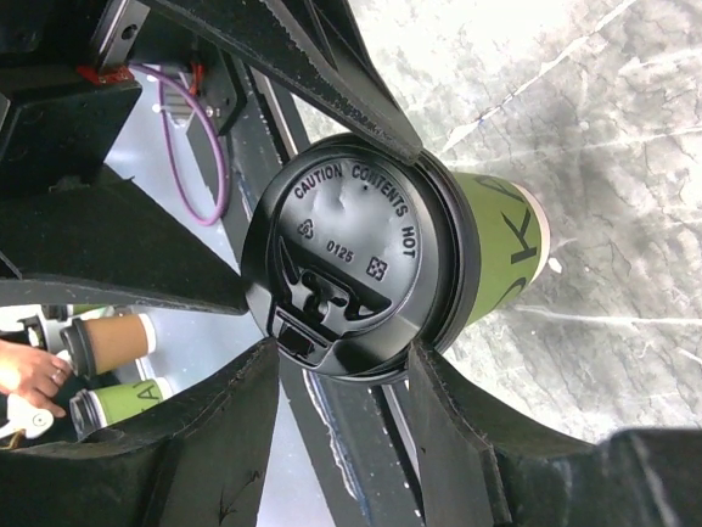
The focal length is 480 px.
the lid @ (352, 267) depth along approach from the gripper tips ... 2.6 centimeters.
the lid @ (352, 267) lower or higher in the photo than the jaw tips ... Higher.
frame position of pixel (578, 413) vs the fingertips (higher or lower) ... Lower.
